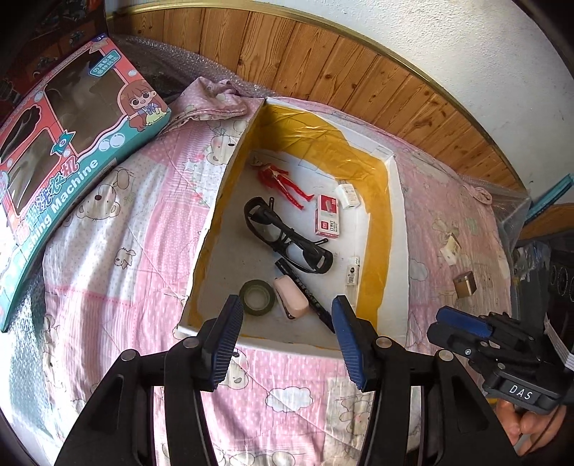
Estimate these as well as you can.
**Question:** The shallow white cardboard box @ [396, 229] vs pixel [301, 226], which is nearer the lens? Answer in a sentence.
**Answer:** The shallow white cardboard box @ [396, 229] is closest.

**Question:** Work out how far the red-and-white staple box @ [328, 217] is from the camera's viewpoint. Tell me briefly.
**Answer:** Roughly 13.9 inches from the viewpoint.

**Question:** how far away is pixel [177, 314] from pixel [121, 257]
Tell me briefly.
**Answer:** ~4.6 inches

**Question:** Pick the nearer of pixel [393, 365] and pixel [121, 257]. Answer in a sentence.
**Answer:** Pixel [393, 365] is closest.

